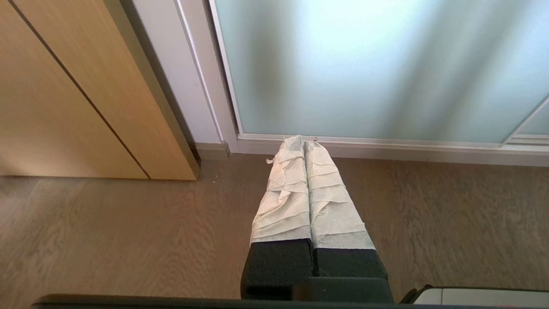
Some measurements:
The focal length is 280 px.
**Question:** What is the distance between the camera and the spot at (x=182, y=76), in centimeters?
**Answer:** 68.7 centimeters

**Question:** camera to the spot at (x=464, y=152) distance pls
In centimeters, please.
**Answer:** 87.3 centimeters

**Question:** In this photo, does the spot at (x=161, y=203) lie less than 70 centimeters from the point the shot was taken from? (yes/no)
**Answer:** No

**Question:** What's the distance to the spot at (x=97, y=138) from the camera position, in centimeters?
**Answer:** 73.3 centimeters

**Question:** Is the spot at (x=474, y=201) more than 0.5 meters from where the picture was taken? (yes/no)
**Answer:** Yes

